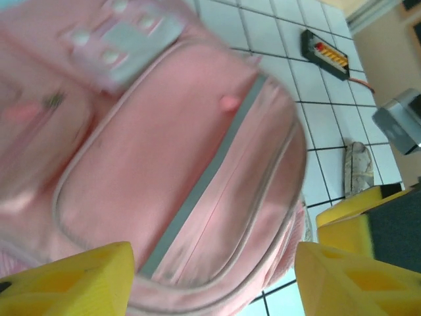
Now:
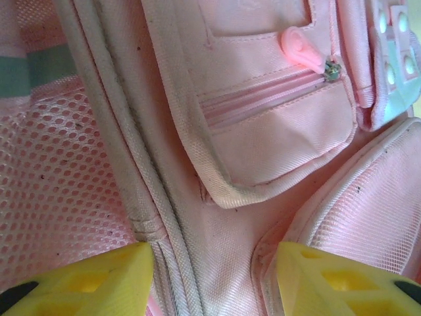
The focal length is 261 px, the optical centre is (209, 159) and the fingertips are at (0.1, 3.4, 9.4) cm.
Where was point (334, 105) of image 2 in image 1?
[65, 115]
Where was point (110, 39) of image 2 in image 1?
out of view
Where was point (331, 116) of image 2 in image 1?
[66, 122]
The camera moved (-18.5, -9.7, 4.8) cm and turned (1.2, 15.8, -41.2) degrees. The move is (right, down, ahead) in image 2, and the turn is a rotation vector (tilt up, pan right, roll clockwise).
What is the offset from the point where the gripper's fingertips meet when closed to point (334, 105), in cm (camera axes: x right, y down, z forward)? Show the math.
In image 1: (65, 115)
Lens distortion: small
With the camera's turn undone = (65, 115) rotated by (-1.2, -15.8, 41.2) degrees = (42, -14)
Parallax in x = 42 - 334 = -292 px
Pixels from centre = 42 - 209 = -167 px
Depth = (focal length · move right - pixels from centre · move ahead) / parallax = (261 · (-18.5) - (-167) · 4.8) / (-292) = (-4828.5 - (-801.6)) / (-292) = -4026.9 / (-292) = 13.8 cm
Right of the camera = (x - centre x) · depth / focal length = (334 - 209) · 13.8 / 261 = 6.6 cm
Down from the camera = (y - centre y) · depth / focal length = (105 - 159) · 13.8 / 261 = -2.9 cm
Offset = (right, down, depth) - fingertips = (6.6, -2.9, 13.8) - (0.1, 3.4, 9.4) = (6.5, -6.3, 4.4) cm
Between the fingers? no
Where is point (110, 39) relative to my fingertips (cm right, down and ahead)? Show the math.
In image 1: out of view, so can't triangulate
Estimated depth ≈ 8.0 cm
Right of the camera = (x - centre x) · depth / focal length = (110 - 209) · 8.0 / 261 = -3.0 cm
Down from the camera = (y - centre y) · depth / focal length = (39 - 159) · 8.0 / 261 = -3.7 cm
Offset = (right, down, depth) - fingertips = (-3.0, -3.7, 8.0) - (0.1, 3.4, 9.4) = (-3.1, -7.1, -1.4) cm
Between the fingers? no
